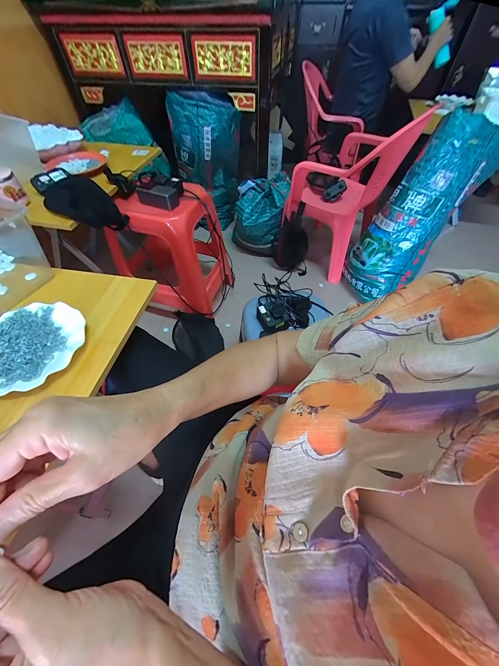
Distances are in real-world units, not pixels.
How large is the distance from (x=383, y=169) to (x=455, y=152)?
184 mm

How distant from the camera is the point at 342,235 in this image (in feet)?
3.725

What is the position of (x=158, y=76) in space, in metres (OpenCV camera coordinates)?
(-0.353, -0.993, 1.001)

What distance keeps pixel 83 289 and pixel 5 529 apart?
0.515m

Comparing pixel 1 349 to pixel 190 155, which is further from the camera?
pixel 190 155

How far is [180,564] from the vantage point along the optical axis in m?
0.298

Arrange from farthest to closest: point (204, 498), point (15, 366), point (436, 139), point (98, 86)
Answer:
1. point (98, 86)
2. point (436, 139)
3. point (15, 366)
4. point (204, 498)

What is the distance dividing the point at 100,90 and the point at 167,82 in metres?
0.292

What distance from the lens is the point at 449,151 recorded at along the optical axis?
0.736 metres

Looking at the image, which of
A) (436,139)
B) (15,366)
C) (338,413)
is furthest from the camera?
(436,139)

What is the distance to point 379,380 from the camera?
226mm

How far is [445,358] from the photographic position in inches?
7.33

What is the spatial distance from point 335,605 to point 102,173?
41.19 inches

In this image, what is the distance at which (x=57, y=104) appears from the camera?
106.4 centimetres

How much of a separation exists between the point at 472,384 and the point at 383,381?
0.195 ft

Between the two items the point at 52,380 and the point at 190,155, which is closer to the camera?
the point at 52,380

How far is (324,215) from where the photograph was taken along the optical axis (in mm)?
1073

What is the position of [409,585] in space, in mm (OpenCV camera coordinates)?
(95, 150, 154)

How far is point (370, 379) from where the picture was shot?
0.233m

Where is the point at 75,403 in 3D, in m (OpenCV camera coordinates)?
(-0.121, 0.049, 0.179)

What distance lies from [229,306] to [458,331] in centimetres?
101.9

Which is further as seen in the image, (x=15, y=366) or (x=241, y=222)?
(x=241, y=222)

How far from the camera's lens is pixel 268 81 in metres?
0.968
